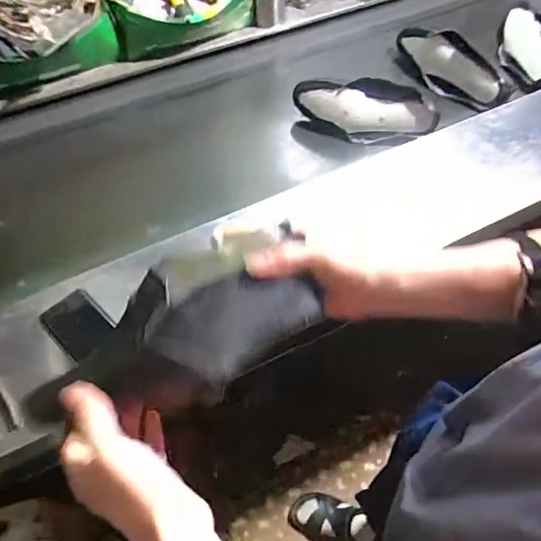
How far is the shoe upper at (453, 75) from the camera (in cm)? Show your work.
Edges: (404, 28), (493, 107)
Actual size ≈ 23.5 cm
Size in pixels = √((493 - 404)² + (107 - 28)²) = 119 px
Focal length ≈ 500 px
Distance from the camera = focal length · actual size / size in pixels = 500 · 23.5 / 119 = 98.7 cm
